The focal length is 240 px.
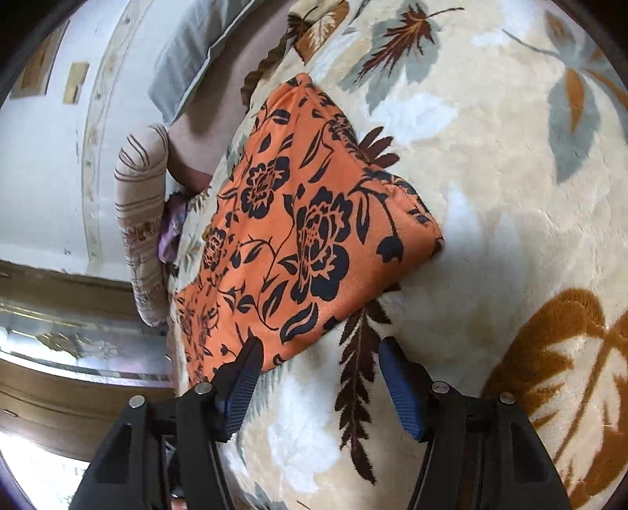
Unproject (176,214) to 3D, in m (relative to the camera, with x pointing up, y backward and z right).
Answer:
(0.182, -0.610, -0.422)

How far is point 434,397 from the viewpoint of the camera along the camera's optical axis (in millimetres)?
70

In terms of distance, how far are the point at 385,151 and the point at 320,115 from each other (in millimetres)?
72

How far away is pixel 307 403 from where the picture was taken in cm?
16.2

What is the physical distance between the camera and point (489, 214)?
8.7 centimetres

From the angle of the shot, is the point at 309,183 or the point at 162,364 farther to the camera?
the point at 162,364

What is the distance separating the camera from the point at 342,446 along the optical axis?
12.6 centimetres

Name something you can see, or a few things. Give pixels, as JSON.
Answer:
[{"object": "wall", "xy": [39, 176]}]

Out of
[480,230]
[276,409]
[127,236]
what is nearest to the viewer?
[480,230]

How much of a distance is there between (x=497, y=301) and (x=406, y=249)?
47 mm

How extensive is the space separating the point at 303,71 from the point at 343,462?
462 millimetres

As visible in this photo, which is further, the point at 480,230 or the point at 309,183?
the point at 309,183

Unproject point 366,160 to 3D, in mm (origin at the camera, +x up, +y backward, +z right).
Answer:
(76, -144, 31)

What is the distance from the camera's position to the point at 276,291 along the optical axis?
0.594 ft

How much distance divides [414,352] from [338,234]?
74 mm

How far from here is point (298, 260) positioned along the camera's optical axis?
170mm

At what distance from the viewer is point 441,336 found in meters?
0.100

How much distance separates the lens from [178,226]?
623 mm
